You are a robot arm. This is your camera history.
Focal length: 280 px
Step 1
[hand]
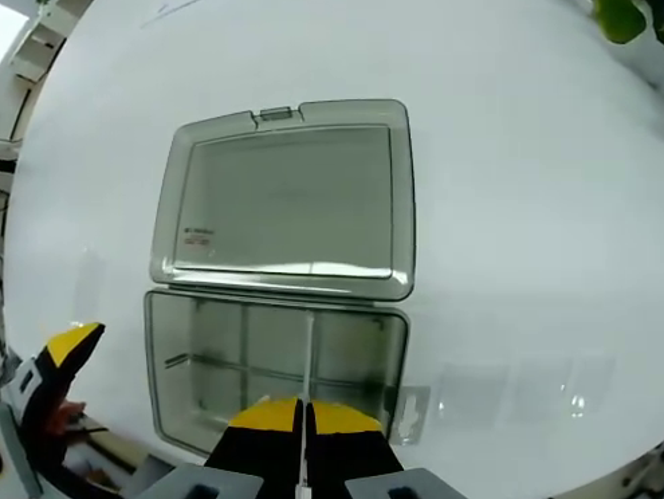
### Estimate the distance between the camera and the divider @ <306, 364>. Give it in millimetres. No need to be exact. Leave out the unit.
179

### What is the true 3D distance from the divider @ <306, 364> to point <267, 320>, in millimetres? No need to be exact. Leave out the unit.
40

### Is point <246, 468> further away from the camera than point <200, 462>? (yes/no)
No.

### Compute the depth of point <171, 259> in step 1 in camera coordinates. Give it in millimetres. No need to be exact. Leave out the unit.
169

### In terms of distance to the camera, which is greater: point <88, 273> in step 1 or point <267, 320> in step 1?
point <88, 273> in step 1

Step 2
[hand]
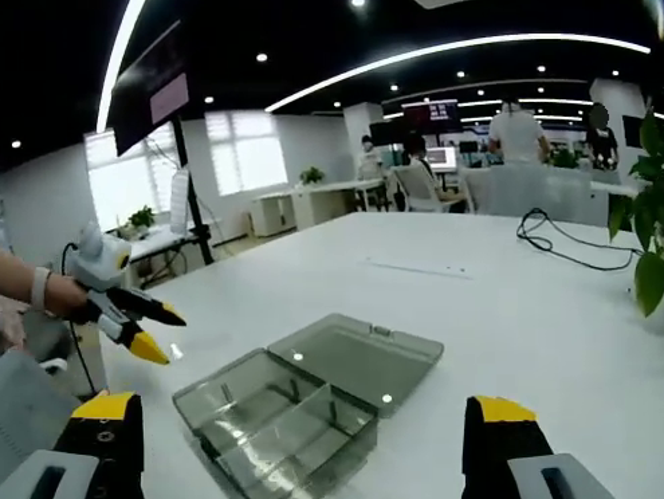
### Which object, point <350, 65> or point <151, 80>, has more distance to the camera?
point <350, 65>

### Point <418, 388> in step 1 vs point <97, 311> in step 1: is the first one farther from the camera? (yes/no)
No.

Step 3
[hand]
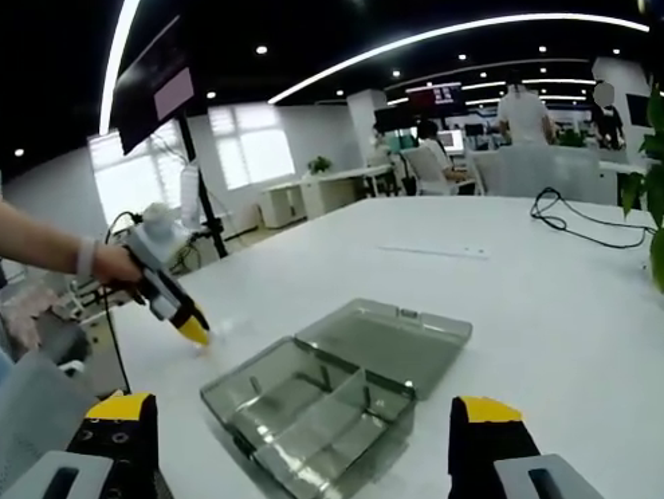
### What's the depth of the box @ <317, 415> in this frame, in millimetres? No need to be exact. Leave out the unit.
229

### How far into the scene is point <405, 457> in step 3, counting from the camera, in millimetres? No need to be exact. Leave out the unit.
170

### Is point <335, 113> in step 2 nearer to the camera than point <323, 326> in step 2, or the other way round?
point <323, 326> in step 2

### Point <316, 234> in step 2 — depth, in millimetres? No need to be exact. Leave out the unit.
1048

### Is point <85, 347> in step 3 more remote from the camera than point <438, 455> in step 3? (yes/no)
Yes.

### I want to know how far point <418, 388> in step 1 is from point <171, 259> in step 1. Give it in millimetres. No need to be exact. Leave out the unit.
188

